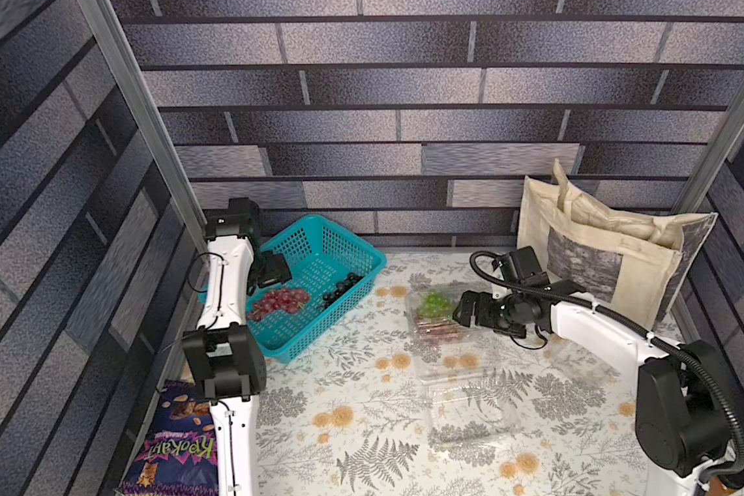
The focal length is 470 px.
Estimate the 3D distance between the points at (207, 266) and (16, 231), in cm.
60.9
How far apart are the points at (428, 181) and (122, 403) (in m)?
0.794
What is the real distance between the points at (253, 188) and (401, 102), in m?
0.413
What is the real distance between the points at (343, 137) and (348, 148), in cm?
3.0
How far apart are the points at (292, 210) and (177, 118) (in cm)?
31.0
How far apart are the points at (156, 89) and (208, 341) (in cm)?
57.2
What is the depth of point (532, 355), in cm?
103.9
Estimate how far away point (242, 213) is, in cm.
88.0
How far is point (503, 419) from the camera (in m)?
0.941
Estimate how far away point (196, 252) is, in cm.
123.9
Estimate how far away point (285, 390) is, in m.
0.982
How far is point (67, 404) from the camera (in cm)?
76.4
